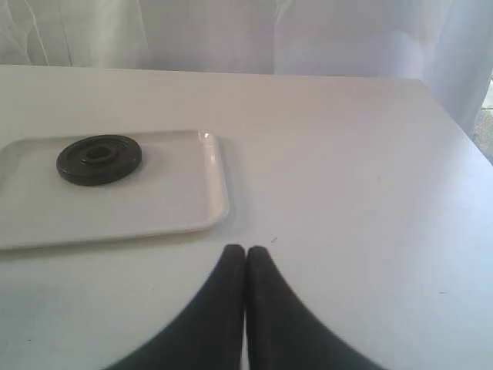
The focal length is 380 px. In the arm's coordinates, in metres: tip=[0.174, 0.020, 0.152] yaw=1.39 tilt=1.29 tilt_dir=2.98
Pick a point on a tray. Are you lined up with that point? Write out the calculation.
Tray: pixel (185, 208)
Going straight down, the gripper lands: below the picture
Error right in the picture ≈ -0.066 m
Error up in the picture ≈ 0.218 m
Picture right, in the arm's axes = (cos(yaw), sin(yaw)) = (cos(1.39), sin(1.39)) = (0.180, 0.984)
Picture up, in the arm's axes = (-sin(yaw), cos(yaw)) = (-0.984, 0.180)
Move = error right × picture right + error up × picture up = -0.066 × (0.180, 0.984) + 0.218 × (-0.984, 0.180) = (-0.226, -0.026) m
Goal = tip + move = (0.174, 0.020) + (-0.226, -0.026) = (-0.052, -0.006) m
Distance to move = √((-0.226)² + (-0.026)²) = 0.227 m
Lined up (within 0.02 m)? 0.227 ≥ 0.02, so no
